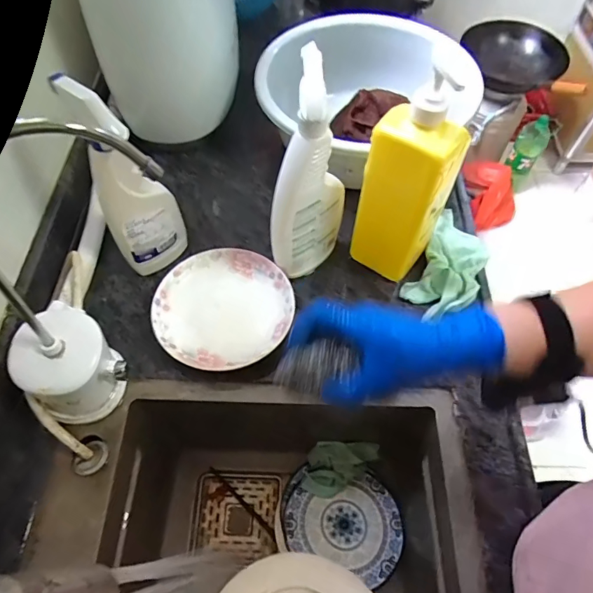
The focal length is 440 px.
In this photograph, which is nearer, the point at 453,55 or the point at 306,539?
the point at 306,539

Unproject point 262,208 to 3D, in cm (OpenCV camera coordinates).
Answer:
(-5.2, -13.2, 66.7)

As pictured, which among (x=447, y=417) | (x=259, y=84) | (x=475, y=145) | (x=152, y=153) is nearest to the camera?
(x=447, y=417)

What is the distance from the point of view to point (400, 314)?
1.231 ft

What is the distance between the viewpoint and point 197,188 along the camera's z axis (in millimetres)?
690

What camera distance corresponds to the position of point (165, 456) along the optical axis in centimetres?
64.4

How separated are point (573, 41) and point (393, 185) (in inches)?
68.34

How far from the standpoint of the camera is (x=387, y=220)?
1.813ft

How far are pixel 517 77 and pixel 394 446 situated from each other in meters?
1.20

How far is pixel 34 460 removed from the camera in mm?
482

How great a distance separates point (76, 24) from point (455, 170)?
52.8 cm

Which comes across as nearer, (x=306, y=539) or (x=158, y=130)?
(x=306, y=539)

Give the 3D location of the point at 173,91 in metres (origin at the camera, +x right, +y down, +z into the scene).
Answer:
(-0.183, -0.303, 0.660)

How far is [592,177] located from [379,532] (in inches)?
59.96

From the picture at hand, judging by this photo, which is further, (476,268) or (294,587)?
(476,268)

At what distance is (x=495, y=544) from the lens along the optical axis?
1.431ft

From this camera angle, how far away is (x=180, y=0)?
0.58 metres

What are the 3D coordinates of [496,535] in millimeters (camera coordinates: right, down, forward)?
(201, 241, 440)

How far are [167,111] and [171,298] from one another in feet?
1.01

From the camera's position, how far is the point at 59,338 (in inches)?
17.63

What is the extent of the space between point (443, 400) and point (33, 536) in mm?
480

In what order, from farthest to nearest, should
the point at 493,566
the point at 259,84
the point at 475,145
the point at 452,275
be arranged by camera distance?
the point at 475,145 > the point at 259,84 > the point at 452,275 > the point at 493,566

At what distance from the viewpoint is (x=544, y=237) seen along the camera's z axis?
1.70m
